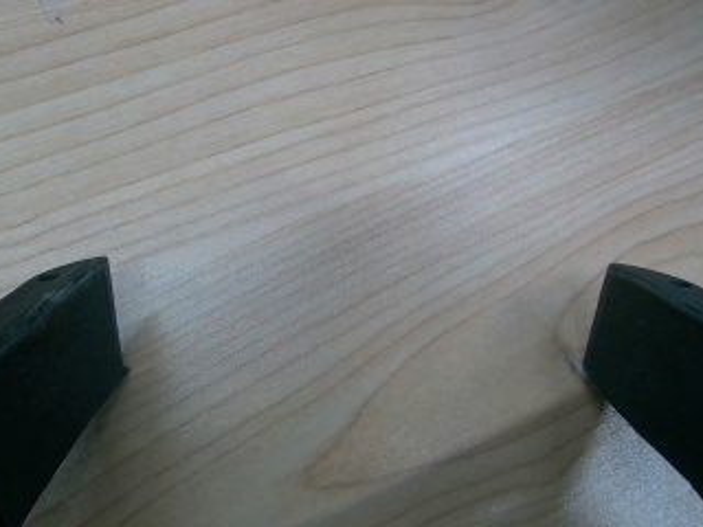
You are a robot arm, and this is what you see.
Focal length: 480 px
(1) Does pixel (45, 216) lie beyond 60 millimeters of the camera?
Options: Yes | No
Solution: Yes
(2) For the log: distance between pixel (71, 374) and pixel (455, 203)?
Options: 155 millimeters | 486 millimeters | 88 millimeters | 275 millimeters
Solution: 88 millimeters
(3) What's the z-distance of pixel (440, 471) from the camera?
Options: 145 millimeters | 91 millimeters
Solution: 91 millimeters
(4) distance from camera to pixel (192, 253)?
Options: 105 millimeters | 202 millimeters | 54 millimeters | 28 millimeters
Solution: 105 millimeters
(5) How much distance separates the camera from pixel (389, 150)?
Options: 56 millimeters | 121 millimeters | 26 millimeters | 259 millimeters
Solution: 121 millimeters
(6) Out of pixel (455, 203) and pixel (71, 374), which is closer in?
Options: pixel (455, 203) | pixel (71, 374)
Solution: pixel (71, 374)
